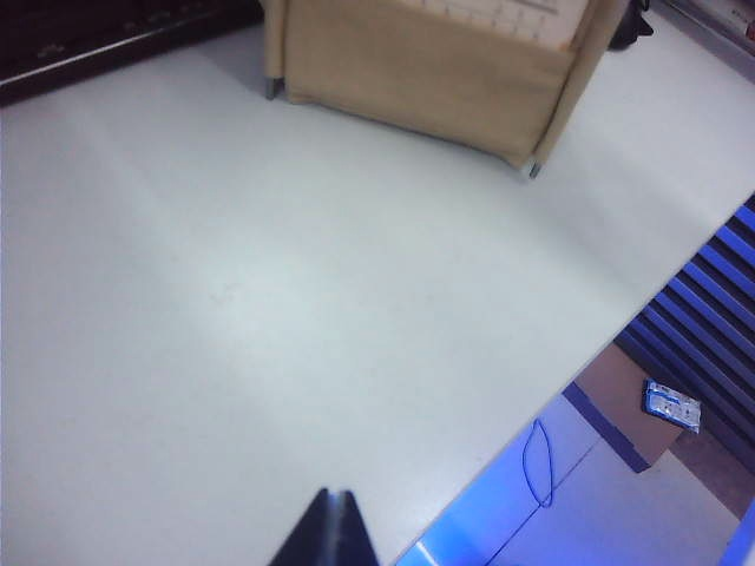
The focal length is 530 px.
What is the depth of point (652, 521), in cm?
116.9
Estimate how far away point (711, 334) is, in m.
1.058
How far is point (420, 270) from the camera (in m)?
0.313
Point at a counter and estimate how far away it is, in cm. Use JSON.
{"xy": [295, 329], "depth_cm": 27.5}
